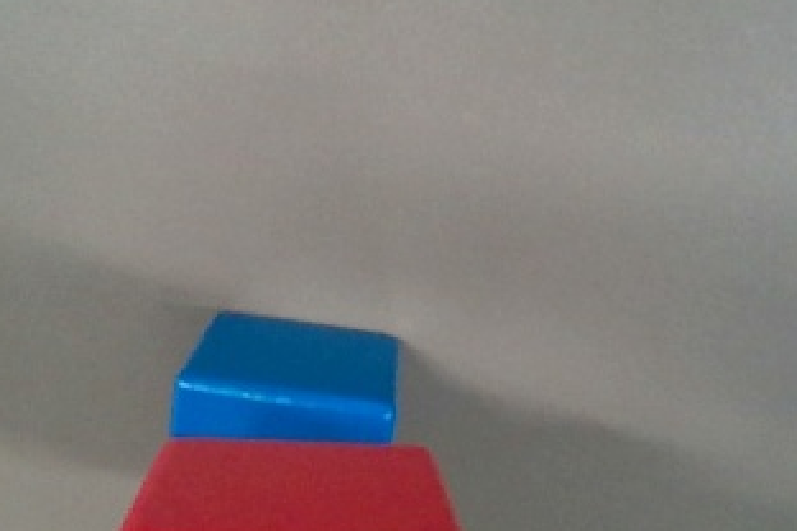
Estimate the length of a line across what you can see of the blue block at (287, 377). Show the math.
True size ≈ 5.1 cm
Edges: (178, 375), (398, 381)
Size in the image = √((398 - 178)² + (381 - 375)²) = 220 px
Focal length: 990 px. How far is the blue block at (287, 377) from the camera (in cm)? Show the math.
Distance from the camera = focal length × true size / size in the image = 990 × 5.1 / 220 = 22.9 cm
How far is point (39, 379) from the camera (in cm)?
27.2
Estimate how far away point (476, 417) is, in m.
0.269
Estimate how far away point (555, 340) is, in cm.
26.3
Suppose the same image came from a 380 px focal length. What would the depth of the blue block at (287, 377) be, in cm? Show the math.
Distance from the camera = focal length × true size / size in the image = 380 × 5.1 / 220 = 8.8 cm
